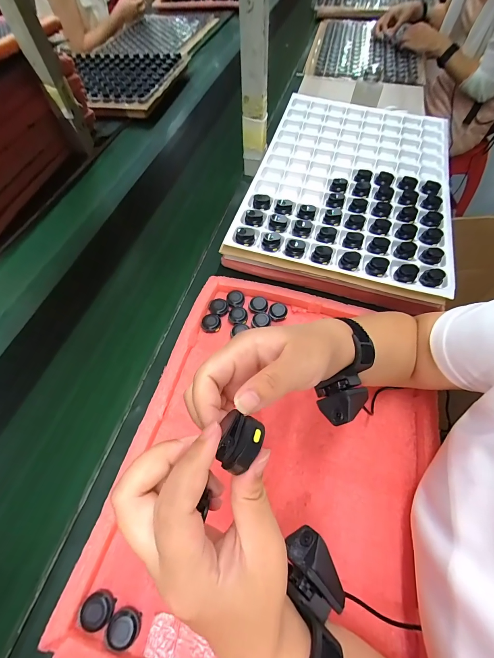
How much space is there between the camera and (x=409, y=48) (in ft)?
2.966

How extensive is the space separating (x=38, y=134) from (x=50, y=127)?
30 millimetres

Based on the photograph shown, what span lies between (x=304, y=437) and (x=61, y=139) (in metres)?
0.848

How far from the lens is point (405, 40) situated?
911 millimetres

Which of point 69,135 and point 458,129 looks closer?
point 69,135

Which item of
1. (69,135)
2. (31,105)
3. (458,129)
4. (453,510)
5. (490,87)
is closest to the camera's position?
(453,510)

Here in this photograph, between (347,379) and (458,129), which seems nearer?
(347,379)

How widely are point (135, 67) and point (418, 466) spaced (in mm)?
1273

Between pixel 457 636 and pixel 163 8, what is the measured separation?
211.1 cm

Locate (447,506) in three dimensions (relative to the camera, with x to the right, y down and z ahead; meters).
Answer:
(0.187, 0.165, 0.272)

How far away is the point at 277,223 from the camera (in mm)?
487

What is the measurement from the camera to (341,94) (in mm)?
972

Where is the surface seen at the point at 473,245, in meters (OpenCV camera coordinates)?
(0.614, -0.228, 0.794)

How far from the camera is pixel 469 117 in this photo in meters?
0.952

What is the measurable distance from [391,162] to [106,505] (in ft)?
2.401

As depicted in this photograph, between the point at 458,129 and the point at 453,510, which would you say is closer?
the point at 453,510

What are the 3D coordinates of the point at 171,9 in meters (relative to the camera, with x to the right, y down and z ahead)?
(-0.342, -1.453, 1.330)

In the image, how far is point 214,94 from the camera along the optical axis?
86.5 cm

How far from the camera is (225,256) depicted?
49.4cm

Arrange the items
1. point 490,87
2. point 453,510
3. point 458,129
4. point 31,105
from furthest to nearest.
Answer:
point 458,129 > point 490,87 > point 31,105 > point 453,510

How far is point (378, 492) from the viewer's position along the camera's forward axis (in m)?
0.348

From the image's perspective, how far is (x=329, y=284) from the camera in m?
0.486

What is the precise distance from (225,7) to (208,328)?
1555 mm
